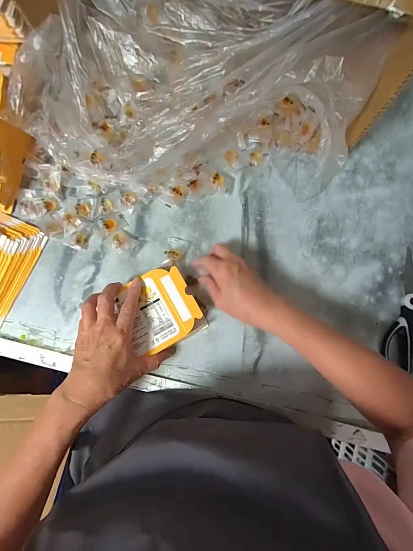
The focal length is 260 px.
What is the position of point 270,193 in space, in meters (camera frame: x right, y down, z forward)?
(0.107, -0.136, 0.439)

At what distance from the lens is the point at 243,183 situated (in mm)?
443

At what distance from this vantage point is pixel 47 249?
1.400 ft

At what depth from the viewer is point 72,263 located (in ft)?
1.39

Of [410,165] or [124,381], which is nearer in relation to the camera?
[124,381]

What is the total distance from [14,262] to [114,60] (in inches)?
12.91

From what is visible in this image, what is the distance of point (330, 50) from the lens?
1.044ft

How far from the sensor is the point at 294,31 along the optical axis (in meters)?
0.32

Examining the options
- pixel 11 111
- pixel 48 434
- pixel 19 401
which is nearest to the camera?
pixel 48 434

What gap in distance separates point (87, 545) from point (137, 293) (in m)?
0.25

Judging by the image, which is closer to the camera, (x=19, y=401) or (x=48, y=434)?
(x=48, y=434)

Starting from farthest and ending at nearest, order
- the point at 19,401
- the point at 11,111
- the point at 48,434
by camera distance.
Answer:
1. the point at 19,401
2. the point at 11,111
3. the point at 48,434

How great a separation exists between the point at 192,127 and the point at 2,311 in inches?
15.57

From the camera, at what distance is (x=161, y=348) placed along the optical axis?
36.8 centimetres

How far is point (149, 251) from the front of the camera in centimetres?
42.8

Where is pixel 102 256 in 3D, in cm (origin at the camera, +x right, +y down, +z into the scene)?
(-16.8, -3.0, 42.8)

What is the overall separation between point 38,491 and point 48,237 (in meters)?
0.33

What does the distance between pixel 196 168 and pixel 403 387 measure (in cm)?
39.6

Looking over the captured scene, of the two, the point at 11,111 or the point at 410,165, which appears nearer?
the point at 11,111

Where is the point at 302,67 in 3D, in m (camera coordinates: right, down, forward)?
(0.116, -0.251, 0.319)

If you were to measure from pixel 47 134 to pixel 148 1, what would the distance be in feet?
0.75

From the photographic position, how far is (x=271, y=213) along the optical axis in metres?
0.43

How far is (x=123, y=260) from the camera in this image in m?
0.43
